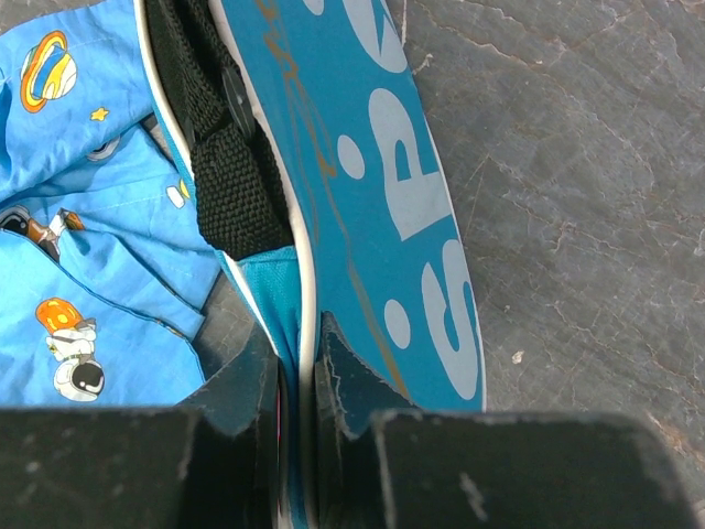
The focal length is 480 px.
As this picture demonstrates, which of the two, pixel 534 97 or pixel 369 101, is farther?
pixel 534 97

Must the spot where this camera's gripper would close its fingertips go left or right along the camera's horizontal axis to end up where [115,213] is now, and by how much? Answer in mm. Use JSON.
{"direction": "left", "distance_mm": 149}

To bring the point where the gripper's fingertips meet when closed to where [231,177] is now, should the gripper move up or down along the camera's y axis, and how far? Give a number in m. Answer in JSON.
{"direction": "up", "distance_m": 0.036}

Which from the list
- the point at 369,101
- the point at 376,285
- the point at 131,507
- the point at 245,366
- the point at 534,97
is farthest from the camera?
the point at 534,97

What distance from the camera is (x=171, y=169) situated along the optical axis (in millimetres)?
318

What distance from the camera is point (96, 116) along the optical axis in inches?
11.92

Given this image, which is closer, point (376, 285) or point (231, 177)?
point (231, 177)

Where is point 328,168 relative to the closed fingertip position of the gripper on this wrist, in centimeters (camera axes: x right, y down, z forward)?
(0.9, -4.9, 0.9)

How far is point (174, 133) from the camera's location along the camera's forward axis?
0.105 m

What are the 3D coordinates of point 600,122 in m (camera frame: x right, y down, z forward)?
(0.157, -0.090, 0.319)

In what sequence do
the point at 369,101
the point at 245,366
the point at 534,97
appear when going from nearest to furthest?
the point at 245,366, the point at 369,101, the point at 534,97

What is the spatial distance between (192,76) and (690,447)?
1.272ft

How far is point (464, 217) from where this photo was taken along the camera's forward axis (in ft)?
1.069

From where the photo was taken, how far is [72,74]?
12.27 inches

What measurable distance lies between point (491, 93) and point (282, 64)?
214 mm

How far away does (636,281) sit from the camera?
12.93 inches

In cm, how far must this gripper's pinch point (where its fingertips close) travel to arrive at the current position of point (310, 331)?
4.5

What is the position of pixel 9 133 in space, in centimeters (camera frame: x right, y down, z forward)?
(-24.0, -9.2, 30.9)

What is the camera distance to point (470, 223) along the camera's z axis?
1.070 ft

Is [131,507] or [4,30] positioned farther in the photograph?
[4,30]

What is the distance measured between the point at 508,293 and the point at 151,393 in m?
0.262

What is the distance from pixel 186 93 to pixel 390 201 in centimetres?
10.8

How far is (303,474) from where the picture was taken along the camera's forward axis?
101mm

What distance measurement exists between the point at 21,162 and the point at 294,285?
0.284 metres

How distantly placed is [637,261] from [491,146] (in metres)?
0.121

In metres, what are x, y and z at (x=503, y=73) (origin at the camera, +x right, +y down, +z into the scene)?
(0.097, -0.123, 0.317)

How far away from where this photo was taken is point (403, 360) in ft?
0.574
